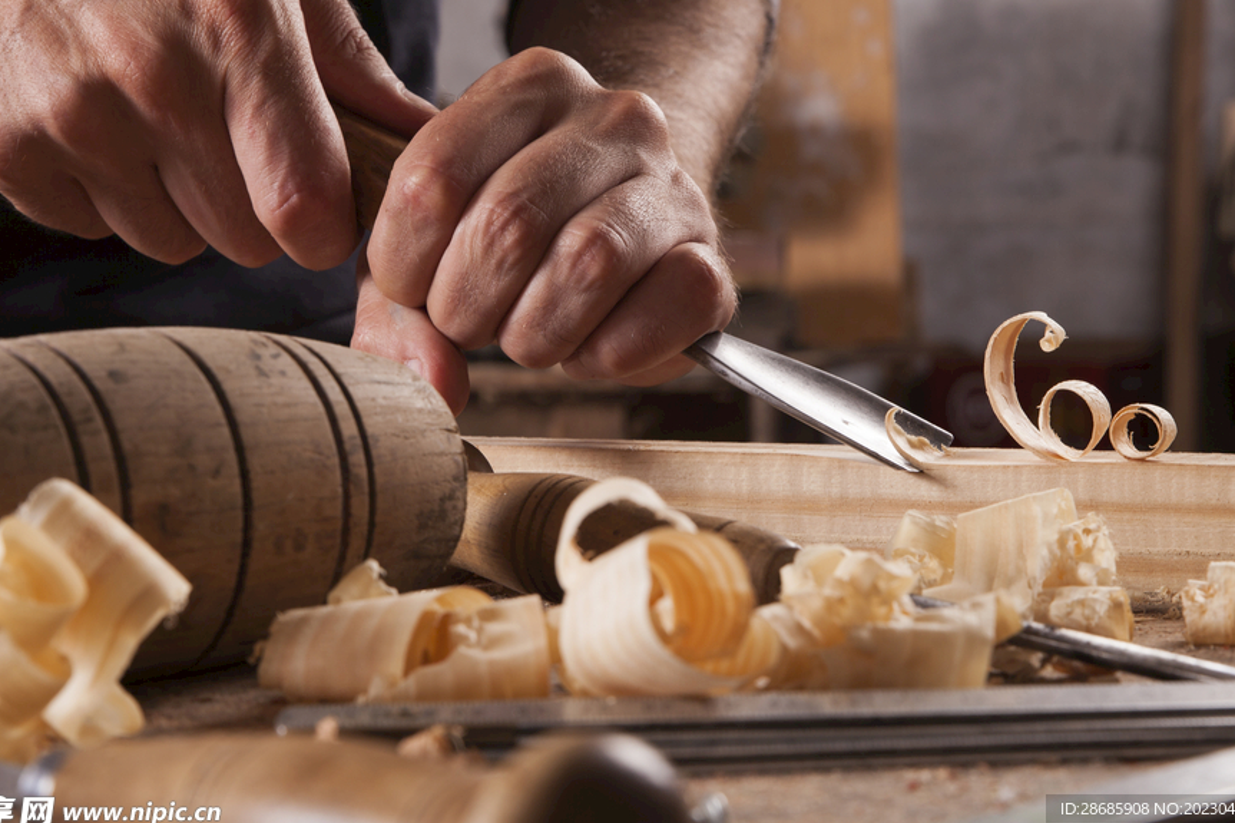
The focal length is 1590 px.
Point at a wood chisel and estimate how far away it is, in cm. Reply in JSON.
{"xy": [715, 349], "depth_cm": 44.3}
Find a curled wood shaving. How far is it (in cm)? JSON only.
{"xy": [411, 648], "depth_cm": 31.3}
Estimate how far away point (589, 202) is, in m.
0.436
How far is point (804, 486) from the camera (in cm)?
42.3
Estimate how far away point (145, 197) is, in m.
0.444
